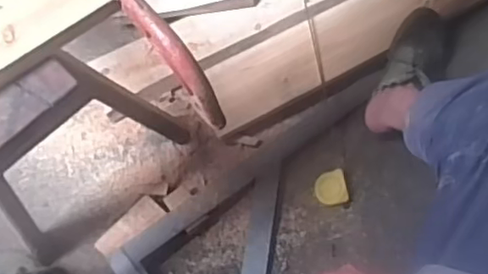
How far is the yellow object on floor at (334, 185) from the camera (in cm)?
103.8
